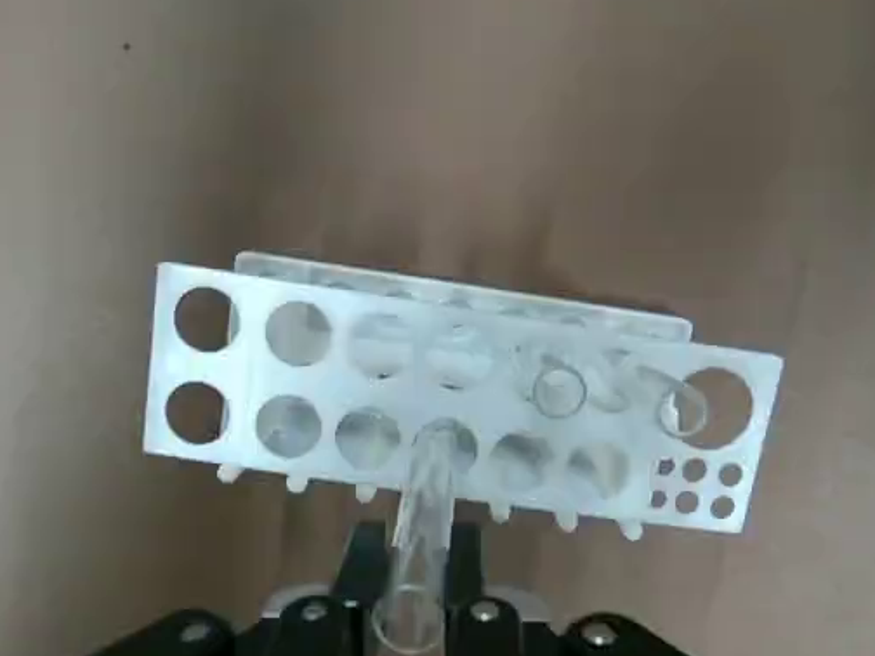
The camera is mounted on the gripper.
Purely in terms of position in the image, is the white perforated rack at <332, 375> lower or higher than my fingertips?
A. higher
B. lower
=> A
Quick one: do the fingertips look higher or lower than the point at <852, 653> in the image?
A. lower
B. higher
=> B
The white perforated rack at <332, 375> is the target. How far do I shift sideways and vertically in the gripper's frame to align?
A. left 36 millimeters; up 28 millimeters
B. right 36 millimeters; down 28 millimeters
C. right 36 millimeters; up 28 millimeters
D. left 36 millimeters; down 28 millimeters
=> A
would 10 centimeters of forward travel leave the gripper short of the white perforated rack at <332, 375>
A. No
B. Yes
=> A
